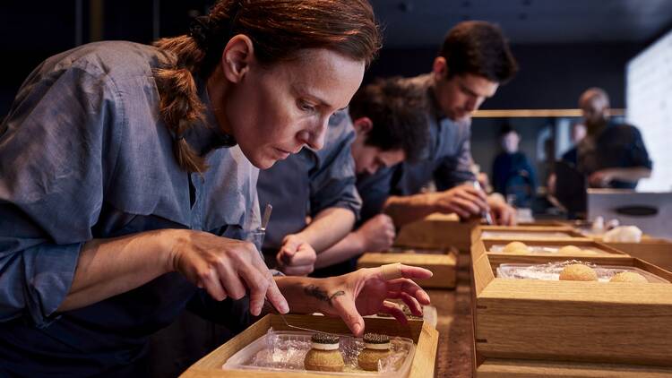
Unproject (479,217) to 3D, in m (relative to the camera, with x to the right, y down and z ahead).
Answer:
(0.59, 0.12, 2.83)

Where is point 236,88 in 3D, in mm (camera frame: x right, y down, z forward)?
(-178, -179, 1227)

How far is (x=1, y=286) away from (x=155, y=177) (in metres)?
0.30

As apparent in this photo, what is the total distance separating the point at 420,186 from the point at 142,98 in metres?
2.53

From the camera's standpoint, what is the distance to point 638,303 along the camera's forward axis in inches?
32.5

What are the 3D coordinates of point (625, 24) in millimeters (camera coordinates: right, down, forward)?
(3721, -2111, 8852)

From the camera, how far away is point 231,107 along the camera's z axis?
4.09 ft

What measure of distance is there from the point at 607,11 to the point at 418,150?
665 centimetres

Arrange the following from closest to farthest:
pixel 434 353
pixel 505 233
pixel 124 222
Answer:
pixel 434 353 → pixel 124 222 → pixel 505 233

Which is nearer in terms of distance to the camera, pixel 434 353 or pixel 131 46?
pixel 434 353

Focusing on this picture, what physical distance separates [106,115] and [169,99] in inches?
5.1

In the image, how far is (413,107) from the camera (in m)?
2.67

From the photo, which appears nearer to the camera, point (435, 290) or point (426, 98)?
point (435, 290)

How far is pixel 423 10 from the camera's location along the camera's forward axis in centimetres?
831

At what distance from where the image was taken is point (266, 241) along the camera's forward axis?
90.9 inches

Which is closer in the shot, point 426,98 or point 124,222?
point 124,222

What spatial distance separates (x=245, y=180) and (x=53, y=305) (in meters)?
0.54

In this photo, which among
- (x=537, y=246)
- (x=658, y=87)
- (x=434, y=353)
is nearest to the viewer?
(x=434, y=353)

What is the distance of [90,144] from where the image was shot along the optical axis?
1.07 metres

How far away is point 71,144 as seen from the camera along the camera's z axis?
1.06 meters

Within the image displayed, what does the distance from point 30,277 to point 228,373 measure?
0.42 meters

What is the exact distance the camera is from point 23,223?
1.05 metres

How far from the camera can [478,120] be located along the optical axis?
980 cm
